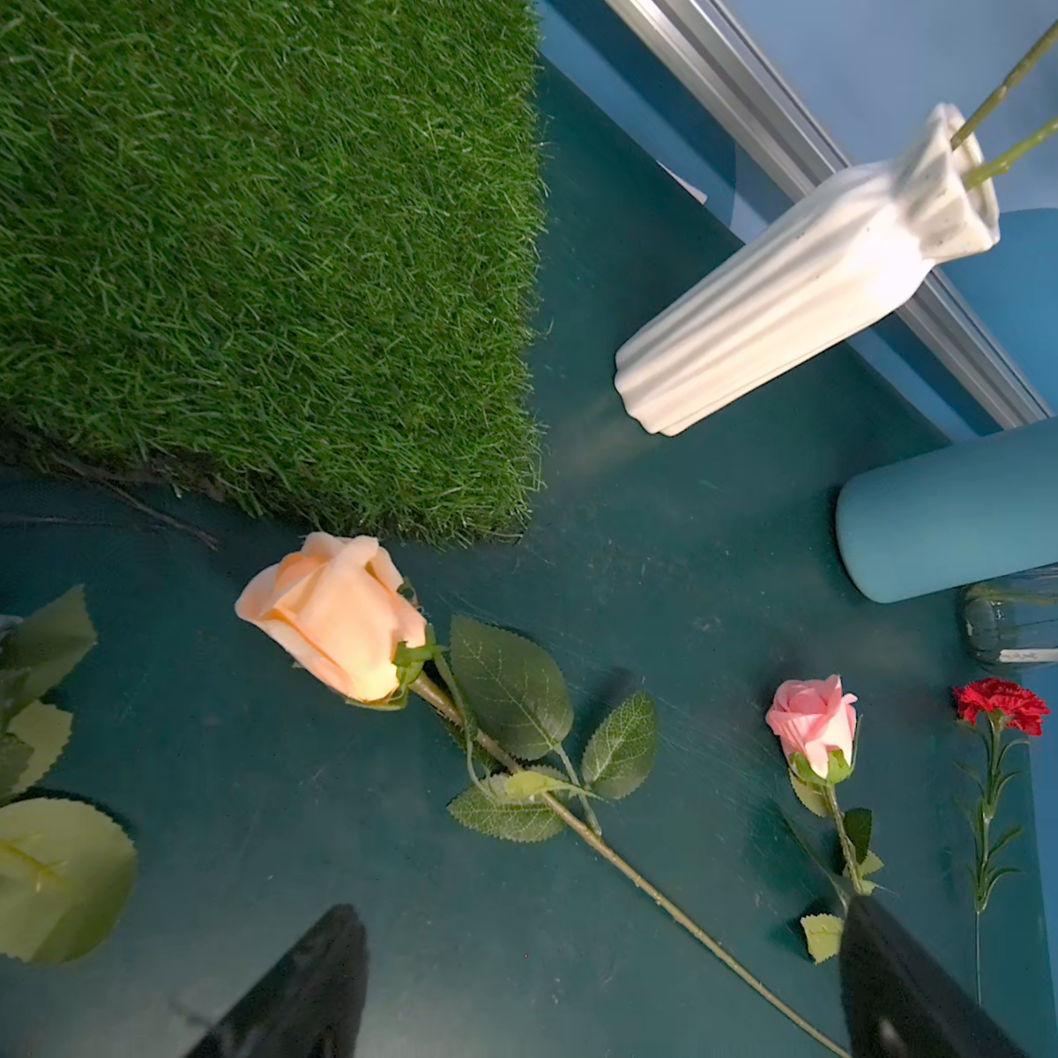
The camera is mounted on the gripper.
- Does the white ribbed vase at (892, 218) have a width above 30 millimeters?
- Yes
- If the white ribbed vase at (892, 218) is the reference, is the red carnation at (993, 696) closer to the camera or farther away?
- Farther
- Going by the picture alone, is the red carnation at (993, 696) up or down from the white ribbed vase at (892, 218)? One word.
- Down
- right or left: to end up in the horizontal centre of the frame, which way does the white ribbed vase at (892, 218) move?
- Left
